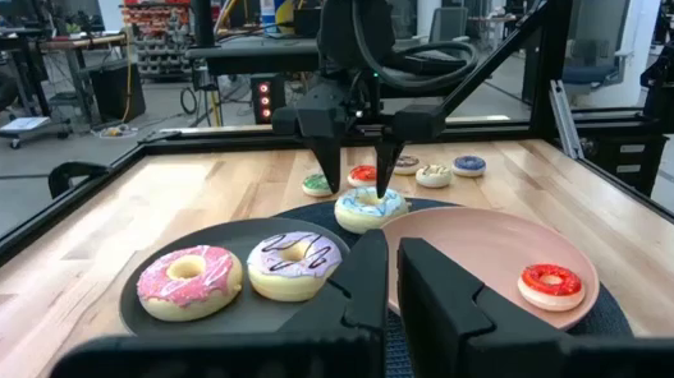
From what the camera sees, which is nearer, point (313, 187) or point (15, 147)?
point (313, 187)

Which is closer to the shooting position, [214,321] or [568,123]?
[214,321]

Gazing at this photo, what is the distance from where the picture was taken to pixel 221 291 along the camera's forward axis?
34.9 centimetres

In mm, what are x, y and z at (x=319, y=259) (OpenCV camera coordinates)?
(-15, 61, 360)

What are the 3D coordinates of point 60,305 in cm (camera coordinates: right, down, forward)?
(-24.5, 10.4, 38.0)

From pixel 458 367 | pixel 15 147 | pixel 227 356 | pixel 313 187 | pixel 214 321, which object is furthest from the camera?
pixel 15 147

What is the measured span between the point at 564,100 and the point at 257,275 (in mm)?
625

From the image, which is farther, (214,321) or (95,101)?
(95,101)

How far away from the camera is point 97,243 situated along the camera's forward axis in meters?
0.48

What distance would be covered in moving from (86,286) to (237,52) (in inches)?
26.22

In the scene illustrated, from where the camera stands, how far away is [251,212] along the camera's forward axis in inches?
21.21

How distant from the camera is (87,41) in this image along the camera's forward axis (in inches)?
143.78

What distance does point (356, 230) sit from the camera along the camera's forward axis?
460 mm

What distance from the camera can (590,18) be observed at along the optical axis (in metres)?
3.02

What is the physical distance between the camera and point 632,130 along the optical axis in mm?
731

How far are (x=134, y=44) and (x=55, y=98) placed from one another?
0.93m

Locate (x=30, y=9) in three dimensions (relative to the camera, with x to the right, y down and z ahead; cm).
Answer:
(-253.0, -148.6, 347.6)

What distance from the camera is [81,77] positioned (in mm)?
3686

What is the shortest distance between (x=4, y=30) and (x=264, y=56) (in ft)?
11.87

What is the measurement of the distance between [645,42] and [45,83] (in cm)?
526.4

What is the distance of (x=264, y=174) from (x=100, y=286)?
0.30 m

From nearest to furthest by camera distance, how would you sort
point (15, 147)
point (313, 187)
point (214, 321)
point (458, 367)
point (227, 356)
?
1. point (227, 356)
2. point (458, 367)
3. point (214, 321)
4. point (313, 187)
5. point (15, 147)

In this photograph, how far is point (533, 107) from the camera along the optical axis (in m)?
0.74
